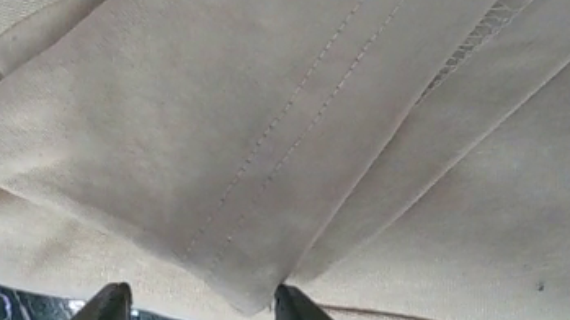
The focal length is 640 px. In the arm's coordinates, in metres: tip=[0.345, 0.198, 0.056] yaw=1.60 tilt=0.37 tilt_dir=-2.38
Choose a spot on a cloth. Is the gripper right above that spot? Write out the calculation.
Cloth: at (389, 67)
Going straight down, the gripper lands at: (213, 261)
Gap right in the image: about 0.036 m
Gap up in the image: about 0.051 m
Image right, in the arm's axes = (cos(yaw), sin(yaw)) = (cos(1.60), sin(1.60)) = (-0.029, 1.000)
Image up, in the arm's axes = (-sin(yaw), cos(yaw)) = (-1.000, -0.029)
Move = gap right * image right + gap up * image up = 0.036 * (-0.029, 1.000) + 0.051 * (-1.000, -0.029) = (-0.052, 0.035) m
New position = tip + move = (0.345, 0.198) + (-0.052, 0.035) = (0.293, 0.233) m
Distance to move = sqrt((-0.052)^2 + 0.035^2) = 0.063 m
Lined up (within 0.02 m)? 0.063 >= 0.02, so no
